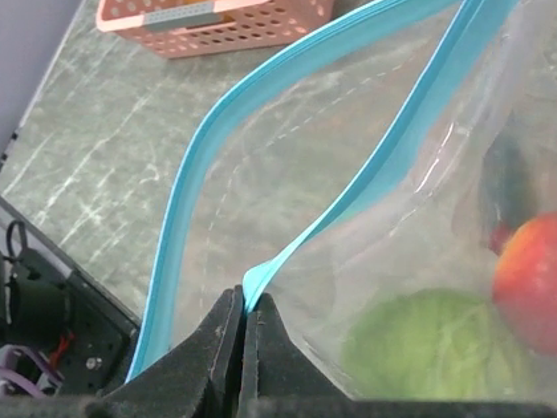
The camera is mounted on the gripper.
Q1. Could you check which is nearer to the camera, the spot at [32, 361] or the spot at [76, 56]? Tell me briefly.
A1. The spot at [32, 361] is closer to the camera.

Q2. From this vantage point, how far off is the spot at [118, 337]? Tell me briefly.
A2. The spot at [118, 337] sits about 50.5 centimeters away.

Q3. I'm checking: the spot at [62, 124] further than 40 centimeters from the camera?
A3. Yes

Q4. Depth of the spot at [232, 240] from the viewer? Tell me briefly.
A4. Somewhere near 46.2 centimeters.

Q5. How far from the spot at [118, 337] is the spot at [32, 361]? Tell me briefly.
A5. Roughly 11.5 centimeters in a straight line.

